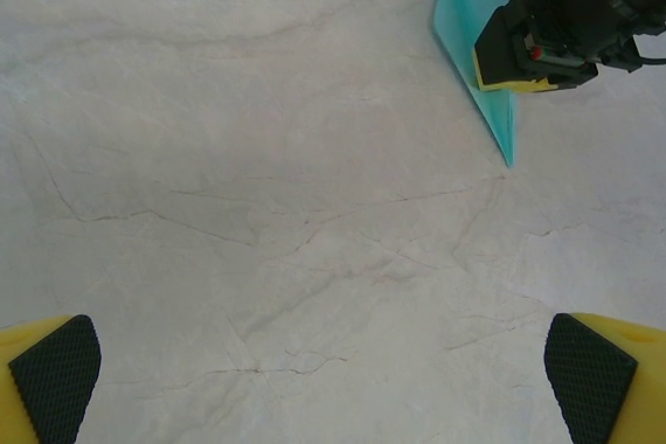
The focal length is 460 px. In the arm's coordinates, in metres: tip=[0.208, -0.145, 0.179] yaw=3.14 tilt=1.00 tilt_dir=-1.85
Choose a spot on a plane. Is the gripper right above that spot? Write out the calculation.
Plane: at (471, 12)
Going straight down, the gripper lands at: (191, 380)
Error right in the image ~ 0.200 m
Error up in the image ~ 0.291 m
Image right, in the arm's axes = (cos(yaw), sin(yaw)) = (cos(3.14), sin(3.14)) = (-1.000, 0.002)
Image up, in the arm's axes = (-sin(yaw), cos(yaw)) = (-0.002, -1.000)
Move = error right * image right + error up * image up = 0.200 * (-1.000, 0.002) + 0.291 * (-0.002, -1.000) = (-0.201, -0.291) m
New position = tip + move = (0.208, -0.145) + (-0.201, -0.291) = (0.007, -0.436) m
Distance to move = sqrt((-0.201)**2 + (-0.291)**2) = 0.354 m
Lined up (within 0.02 m)? 0.354 >= 0.02, so no
